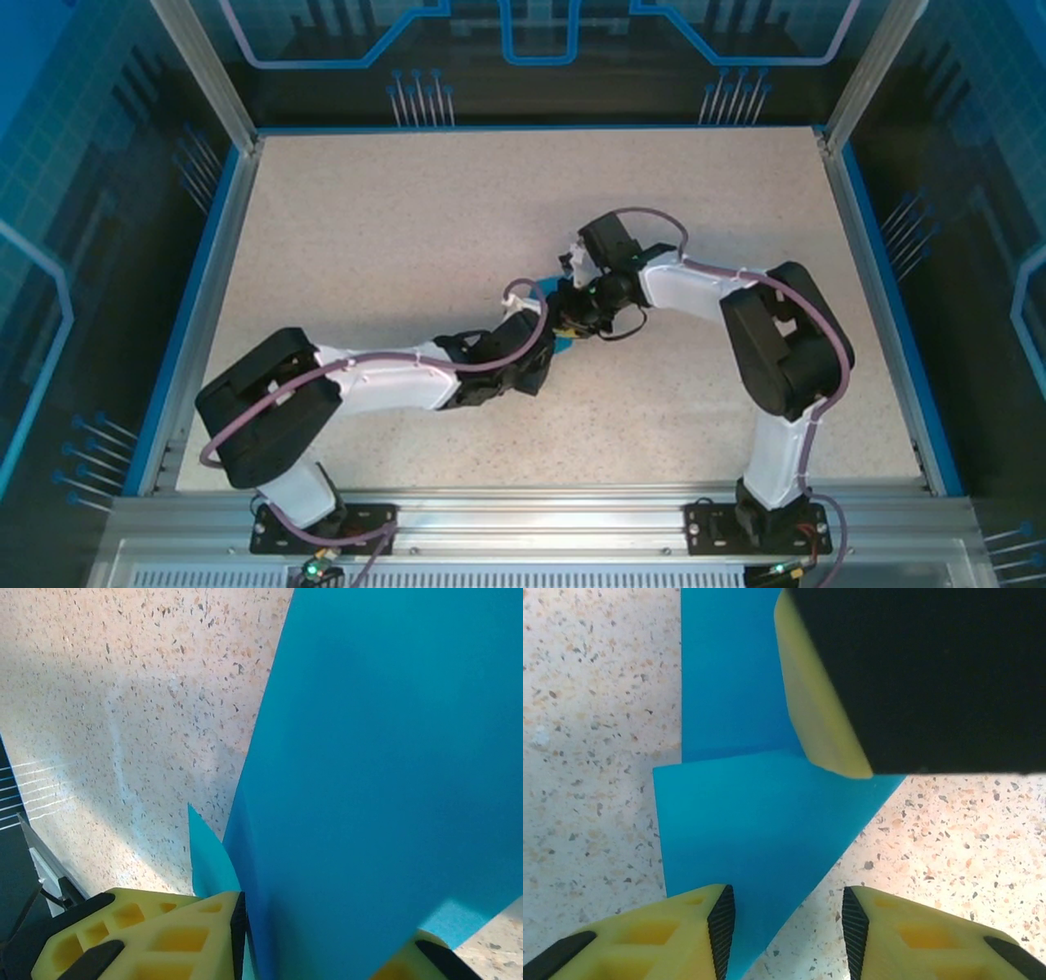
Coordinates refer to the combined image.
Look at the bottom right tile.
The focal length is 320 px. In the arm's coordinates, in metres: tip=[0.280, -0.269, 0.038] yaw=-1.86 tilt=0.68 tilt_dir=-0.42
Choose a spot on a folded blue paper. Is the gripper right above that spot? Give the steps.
Folded blue paper: pixel (751, 825)
Going straight down, the gripper lands at: (783, 890)
Gap right in the picture ≈ -0.012 m
Gap up in the picture ≈ 0.023 m
Picture right, in the arm's axes = (cos(yaw), sin(yaw)) = (cos(-1.86), sin(-1.86)) = (-0.285, -0.958)
Picture up, in the arm's axes = (-sin(yaw), cos(yaw)) = (0.958, -0.285)
Move = gap right × picture right + gap up × picture up = -0.012 × (-0.285, -0.958) + 0.023 × (0.958, -0.285) = (0.025, 0.005) m
Goal = tip + move = (0.280, -0.269) + (0.025, 0.005) = (0.305, -0.264) m
Length of the move = √(0.025² + 0.005²) = 0.025 m
Lined up (within 0.02 m)? 0.025 ≥ 0.02, so no
